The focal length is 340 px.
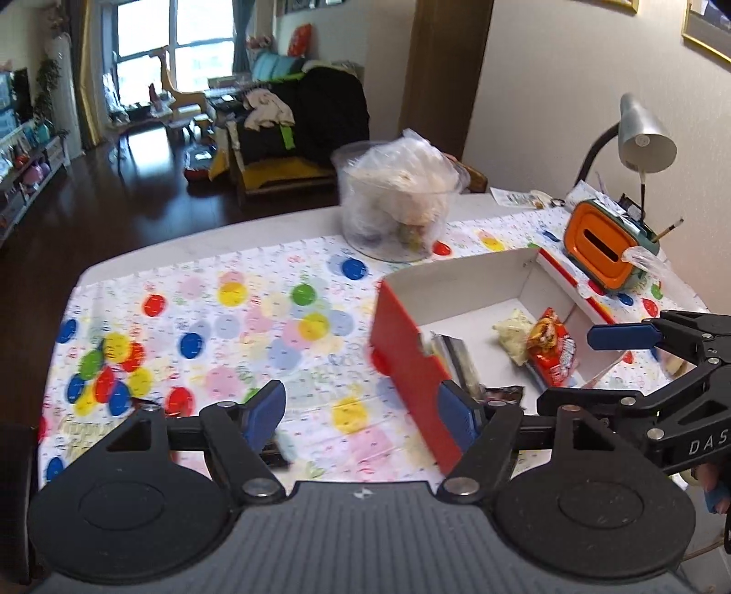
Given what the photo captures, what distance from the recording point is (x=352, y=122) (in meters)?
1.841

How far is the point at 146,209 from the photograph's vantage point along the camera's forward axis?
2028mm

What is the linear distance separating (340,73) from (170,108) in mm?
2224

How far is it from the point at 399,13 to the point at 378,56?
0.352 metres

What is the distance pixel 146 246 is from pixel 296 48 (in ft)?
7.150

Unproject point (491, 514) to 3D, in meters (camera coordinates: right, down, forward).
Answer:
(0.024, 0.039, 0.052)

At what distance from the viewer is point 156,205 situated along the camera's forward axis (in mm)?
2067

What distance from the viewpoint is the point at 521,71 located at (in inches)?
35.10

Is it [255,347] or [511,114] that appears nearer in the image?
[255,347]

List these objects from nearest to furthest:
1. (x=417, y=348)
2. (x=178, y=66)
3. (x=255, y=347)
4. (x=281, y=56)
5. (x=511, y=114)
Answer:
1. (x=417, y=348)
2. (x=255, y=347)
3. (x=511, y=114)
4. (x=281, y=56)
5. (x=178, y=66)

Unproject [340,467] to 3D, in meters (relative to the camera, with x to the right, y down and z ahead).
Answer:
(-0.022, 0.169, 0.326)

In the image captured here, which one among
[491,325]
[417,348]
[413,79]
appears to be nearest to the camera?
[417,348]

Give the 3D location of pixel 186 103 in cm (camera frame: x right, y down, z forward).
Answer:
(-218.9, -250.5, 331.7)

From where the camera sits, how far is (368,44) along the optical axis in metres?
1.658

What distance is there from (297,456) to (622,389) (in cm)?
49.0

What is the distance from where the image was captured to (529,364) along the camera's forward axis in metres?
0.413

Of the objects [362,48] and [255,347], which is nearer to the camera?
[255,347]

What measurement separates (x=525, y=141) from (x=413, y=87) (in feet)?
4.399

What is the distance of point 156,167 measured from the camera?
2556mm

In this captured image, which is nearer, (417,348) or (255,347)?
(417,348)

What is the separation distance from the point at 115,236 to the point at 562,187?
2420 millimetres

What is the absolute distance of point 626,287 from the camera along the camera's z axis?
0.546m

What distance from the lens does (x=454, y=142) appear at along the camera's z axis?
2.435m
